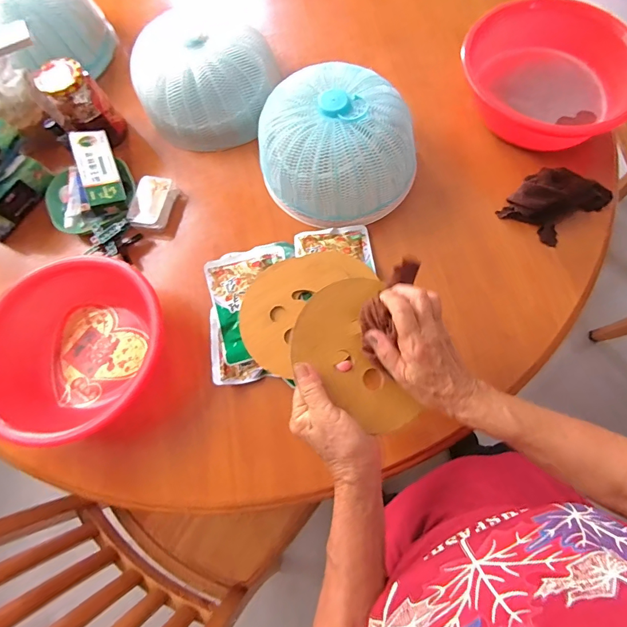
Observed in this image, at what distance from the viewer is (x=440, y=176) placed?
59.1 centimetres

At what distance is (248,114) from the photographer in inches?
24.63

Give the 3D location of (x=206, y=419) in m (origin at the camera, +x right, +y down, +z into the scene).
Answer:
(-0.133, 0.134, 0.553)

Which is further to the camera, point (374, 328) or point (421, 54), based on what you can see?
point (421, 54)

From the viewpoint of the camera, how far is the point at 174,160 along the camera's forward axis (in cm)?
68.4

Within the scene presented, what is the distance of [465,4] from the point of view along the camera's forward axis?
0.659 m

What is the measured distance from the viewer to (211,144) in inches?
25.66

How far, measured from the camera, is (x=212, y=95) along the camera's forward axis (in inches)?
23.52

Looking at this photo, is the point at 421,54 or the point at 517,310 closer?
the point at 517,310

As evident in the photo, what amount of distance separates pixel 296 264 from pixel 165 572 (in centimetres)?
62.8

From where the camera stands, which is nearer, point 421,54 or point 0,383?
point 0,383

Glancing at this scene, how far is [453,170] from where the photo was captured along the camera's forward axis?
0.593 metres

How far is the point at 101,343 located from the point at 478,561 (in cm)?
53.8

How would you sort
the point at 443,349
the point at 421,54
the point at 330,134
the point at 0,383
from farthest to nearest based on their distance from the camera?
the point at 421,54, the point at 0,383, the point at 330,134, the point at 443,349

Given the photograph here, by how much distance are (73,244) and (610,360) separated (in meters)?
1.421

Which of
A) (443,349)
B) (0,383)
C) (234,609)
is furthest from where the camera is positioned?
(234,609)

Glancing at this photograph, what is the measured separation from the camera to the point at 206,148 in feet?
2.159

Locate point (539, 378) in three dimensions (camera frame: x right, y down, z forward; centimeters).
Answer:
(74.1, 20.8, 120.7)

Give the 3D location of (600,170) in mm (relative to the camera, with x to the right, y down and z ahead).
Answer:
(514, -257, 616)

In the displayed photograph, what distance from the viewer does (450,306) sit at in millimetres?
552

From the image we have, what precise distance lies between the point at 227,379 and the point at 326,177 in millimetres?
298

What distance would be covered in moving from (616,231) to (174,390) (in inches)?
62.03

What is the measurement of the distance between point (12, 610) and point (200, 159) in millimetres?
690
